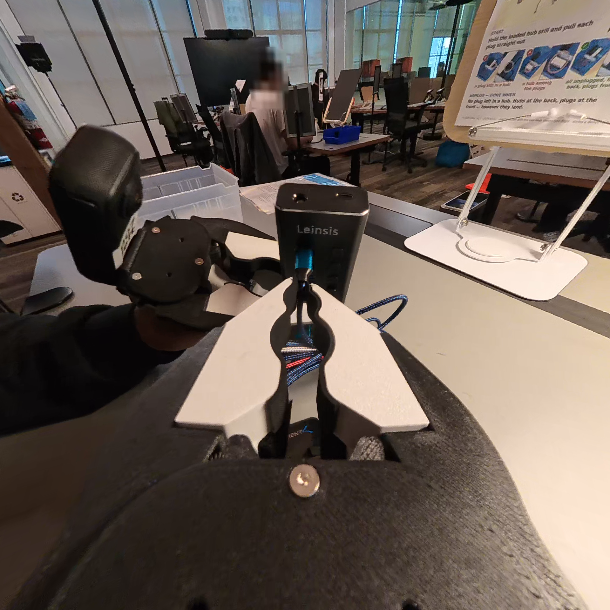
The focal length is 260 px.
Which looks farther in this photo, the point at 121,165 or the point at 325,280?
the point at 325,280

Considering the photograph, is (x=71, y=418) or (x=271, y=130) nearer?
(x=71, y=418)

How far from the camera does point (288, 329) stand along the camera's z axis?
11.2 centimetres

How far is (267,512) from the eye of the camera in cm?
4.6

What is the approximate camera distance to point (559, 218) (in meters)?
1.723

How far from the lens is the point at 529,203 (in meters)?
2.639

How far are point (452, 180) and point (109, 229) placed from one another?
4129mm

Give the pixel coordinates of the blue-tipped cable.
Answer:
[303,260]

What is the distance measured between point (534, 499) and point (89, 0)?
766.7 cm

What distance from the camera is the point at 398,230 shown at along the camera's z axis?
0.516 meters

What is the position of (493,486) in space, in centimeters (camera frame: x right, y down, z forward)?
(4.0, 3.8, 5.4)

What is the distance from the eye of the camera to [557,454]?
0.670 feet

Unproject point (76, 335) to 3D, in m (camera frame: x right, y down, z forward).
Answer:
(-0.216, 0.029, 0.242)

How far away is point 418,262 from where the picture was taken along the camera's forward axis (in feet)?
1.388

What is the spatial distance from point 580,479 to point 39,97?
22.609 feet

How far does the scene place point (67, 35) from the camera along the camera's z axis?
4325 mm

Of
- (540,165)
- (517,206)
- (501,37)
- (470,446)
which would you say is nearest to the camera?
(470,446)

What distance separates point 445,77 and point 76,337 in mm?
6172
